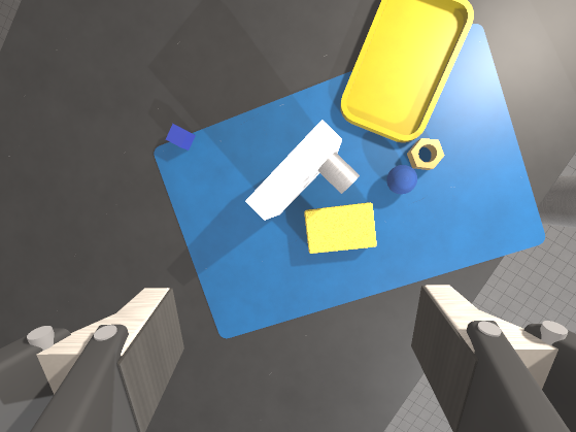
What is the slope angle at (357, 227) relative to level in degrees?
0
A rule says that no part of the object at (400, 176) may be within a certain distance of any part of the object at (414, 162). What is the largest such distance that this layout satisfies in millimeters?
6
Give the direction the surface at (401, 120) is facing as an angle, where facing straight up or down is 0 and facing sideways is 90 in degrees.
0
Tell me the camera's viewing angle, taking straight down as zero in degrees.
7
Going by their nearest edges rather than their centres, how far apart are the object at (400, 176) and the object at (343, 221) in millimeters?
32
